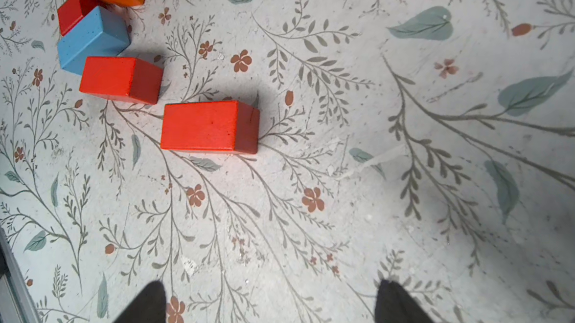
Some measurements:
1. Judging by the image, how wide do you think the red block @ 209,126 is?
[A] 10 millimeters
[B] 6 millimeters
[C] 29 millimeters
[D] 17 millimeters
C
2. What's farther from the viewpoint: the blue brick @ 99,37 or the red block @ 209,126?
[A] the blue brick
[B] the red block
A
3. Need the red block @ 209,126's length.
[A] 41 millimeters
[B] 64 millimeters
B
